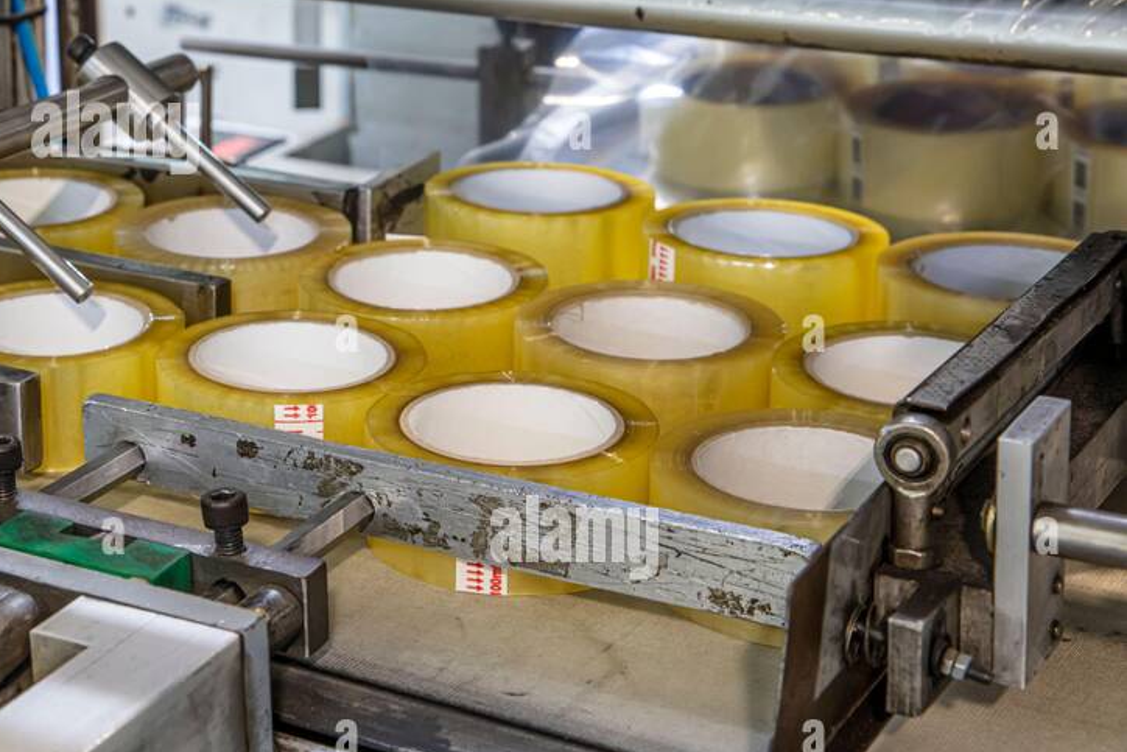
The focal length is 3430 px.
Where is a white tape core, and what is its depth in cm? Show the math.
Pixel: (512, 424)
Edges: (397, 419), (626, 425)
Apparent span = √((626 − 397)² + (425 − 419)²) = 229 px
Real span ≈ 7.8 cm
Distance = focal length × real span / apparent span = 3430 × 7.8 / 229 = 116.8 cm
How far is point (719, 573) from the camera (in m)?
1.03
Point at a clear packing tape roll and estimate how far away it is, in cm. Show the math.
Pixel: (519, 452)
Edges: (369, 539), (654, 422)
Apparent span = √((654 − 369)² + (539 − 422)²) = 308 px
Real span ≈ 10.4 cm
Distance = focal length × real span / apparent span = 3430 × 10.4 / 308 = 115.8 cm
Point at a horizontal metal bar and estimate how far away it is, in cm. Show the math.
Pixel: (459, 506)
Edges: (83, 416), (794, 579)
Apparent span = √((794 − 83)² + (579 − 416)²) = 729 px
Real span ≈ 22.9 cm
Distance = focal length × real span / apparent span = 3430 × 22.9 / 729 = 107.7 cm
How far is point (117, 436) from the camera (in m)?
1.14
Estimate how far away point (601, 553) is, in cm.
105.2
